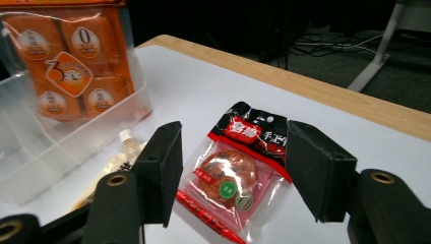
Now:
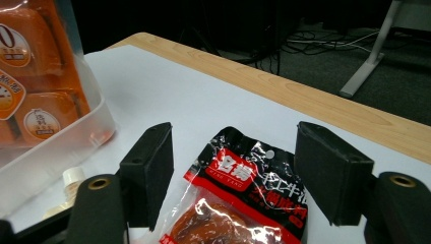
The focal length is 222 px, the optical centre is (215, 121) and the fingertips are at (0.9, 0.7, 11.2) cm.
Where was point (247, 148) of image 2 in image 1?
[254, 116]
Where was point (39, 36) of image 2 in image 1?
[106, 35]
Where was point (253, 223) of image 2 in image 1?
[257, 161]
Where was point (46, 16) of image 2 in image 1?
[111, 21]
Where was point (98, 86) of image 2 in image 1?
[142, 73]
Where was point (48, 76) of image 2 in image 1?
[109, 64]
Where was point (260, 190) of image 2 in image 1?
[263, 142]
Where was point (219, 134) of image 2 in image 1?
[232, 107]
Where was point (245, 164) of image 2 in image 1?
[252, 127]
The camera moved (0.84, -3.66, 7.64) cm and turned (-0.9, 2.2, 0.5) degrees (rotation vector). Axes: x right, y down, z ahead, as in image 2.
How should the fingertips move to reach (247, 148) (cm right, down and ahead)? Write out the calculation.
Same point in image 1: (254, 116)
Lens distortion: small
Without the rotation = (254, 116) rotated by (0.9, -2.2, -0.5) degrees = (245, 112)
Parallax in y = 112 − 148 = -36 px
Pixels from centre = 112 − 121 = -9 px
Depth = (focal length × move down − pixels from centre × move ahead) ÷ parallax = (222 × (-3.66) − (-9) × 7.64) ÷ (-36) = (-812.52 − (-68.76)) ÷ (-36) = -743.76 ÷ (-36) = 20.7 cm
Right of the camera = (x − centre x) × depth ÷ focal length = (247 − 215) × 20.7 ÷ 222 = 3.0 cm
Down from the camera = (y − centre y) × depth ÷ focal length = (148 − 121) × 20.7 ÷ 222 = 2.5 cm
Offset = (right, down, depth) − fingertips = (3.0, 2.5, 20.7) − (0.9, 0.7, 11.2) = (2.1, 1.8, 9.5) cm
Would the fingertips close on that exact spot? no
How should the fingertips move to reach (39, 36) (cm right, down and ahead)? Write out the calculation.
Same point in image 1: (106, 35)
Lens distortion: small
Without the rotation = (106, 35) rotated by (0.9, -2.2, -0.5) degrees = (94, 30)
Parallax in x = 94 − 39 = 55 px
Pixels from centre = 94 − 215 = -121 px
Depth = (focal length × move right − pixels from centre × move ahead) ÷ parallax = (222 × 0.84 − (-121) × 7.64) ÷ 55 = (186.48 − (-924.44)) ÷ 55 = 1110.92 ÷ 55 = 20.2 cm
Right of the camera ≈ -16.2 cm
Down from the camera ≈ -7.9 cm
Offset = (right, down, depth) − fingertips = (-16.2, -7.9, 20.2) − (0.9, 0.7, 11.2) = (-17.1, -8.6, 9.0) cm
Would the fingertips close on that exact spot? no
